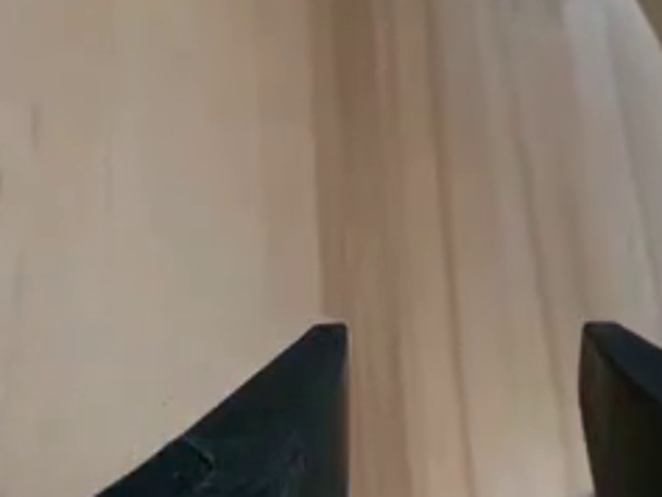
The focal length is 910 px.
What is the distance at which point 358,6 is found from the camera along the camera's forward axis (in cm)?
34.0

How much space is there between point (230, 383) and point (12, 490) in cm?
6.8

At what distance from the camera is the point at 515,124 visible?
0.35 metres

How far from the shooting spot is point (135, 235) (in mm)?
286

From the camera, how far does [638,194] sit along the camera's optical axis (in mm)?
371

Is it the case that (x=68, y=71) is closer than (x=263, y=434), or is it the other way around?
(x=263, y=434)

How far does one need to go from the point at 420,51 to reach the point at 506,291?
0.10 meters

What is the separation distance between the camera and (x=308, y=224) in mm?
310

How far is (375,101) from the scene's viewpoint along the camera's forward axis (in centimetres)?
33.3

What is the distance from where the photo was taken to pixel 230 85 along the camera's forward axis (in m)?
0.31

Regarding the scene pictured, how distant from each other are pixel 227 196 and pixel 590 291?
14.8 cm

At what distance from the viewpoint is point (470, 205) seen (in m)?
0.34

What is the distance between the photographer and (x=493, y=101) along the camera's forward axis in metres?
0.35

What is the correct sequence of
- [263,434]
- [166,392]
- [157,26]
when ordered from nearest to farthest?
[263,434] → [166,392] → [157,26]

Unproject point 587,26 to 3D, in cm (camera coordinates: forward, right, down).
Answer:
(38.3, 11.2, -9.7)

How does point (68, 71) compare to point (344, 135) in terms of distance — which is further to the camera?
point (344, 135)

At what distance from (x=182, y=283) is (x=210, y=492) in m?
0.23

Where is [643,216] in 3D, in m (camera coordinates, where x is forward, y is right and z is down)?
(0.369, 0.131, -0.013)

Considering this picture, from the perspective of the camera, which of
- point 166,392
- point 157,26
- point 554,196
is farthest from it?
point 554,196

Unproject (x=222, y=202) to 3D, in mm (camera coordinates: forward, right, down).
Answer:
(300, -35, -15)

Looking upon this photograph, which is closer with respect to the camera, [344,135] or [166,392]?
[166,392]

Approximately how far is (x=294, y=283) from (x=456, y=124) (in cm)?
9.4

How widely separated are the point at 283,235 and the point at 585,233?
0.418 feet
